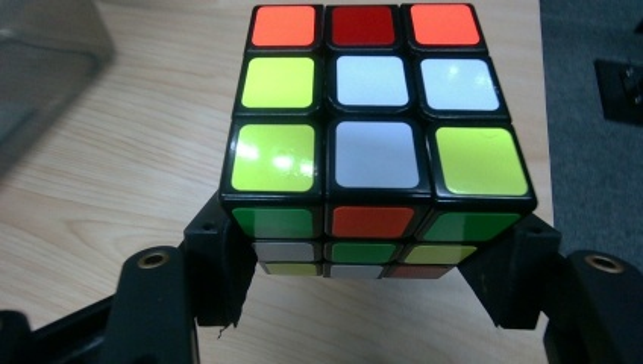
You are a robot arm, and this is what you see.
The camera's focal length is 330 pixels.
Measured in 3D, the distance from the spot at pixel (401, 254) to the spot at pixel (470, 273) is 2.2 cm.
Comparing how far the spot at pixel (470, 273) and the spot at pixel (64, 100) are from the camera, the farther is the spot at pixel (64, 100).
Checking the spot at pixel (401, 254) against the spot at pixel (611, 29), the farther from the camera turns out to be the spot at pixel (611, 29).
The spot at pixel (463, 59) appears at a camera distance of 6.3 cm.
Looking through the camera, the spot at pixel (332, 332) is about 14.4 cm away.
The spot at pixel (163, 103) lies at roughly 22.5 cm from the camera.
